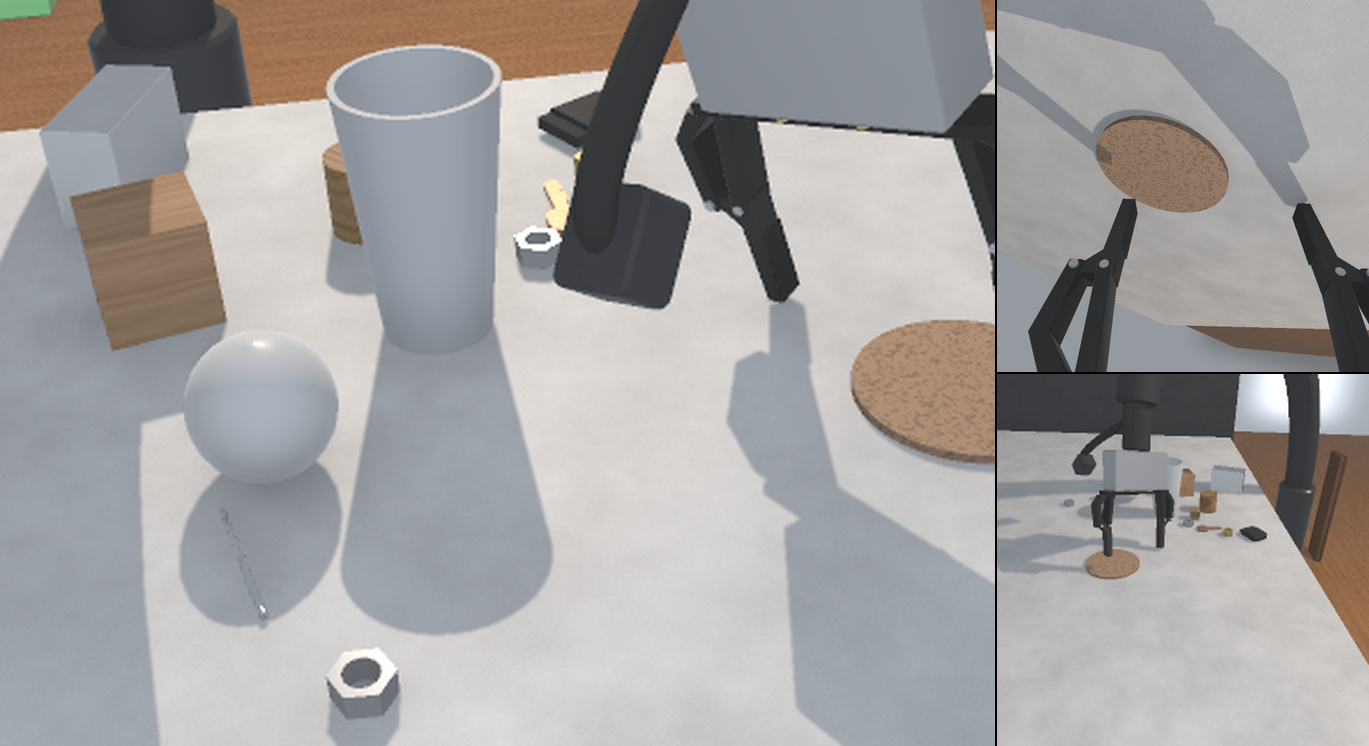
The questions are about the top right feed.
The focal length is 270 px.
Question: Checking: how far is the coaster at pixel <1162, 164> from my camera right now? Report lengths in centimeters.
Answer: 17.2 cm.

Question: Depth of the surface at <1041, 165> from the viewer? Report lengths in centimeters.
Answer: 21.7 cm.

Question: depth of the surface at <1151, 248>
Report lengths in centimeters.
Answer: 29.4 cm.

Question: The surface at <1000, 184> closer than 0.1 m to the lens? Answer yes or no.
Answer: No.

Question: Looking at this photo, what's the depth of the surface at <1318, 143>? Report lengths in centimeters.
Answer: 13.5 cm.

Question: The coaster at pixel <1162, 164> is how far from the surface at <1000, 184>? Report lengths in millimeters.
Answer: 186 mm.

